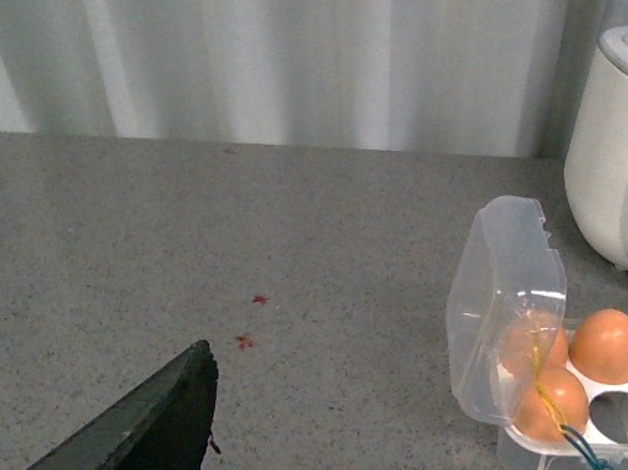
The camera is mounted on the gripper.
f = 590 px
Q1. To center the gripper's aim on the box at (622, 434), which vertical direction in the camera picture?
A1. down

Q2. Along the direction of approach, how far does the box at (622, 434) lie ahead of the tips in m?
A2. 0.132 m

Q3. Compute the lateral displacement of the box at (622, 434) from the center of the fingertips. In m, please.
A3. right: 0.105 m

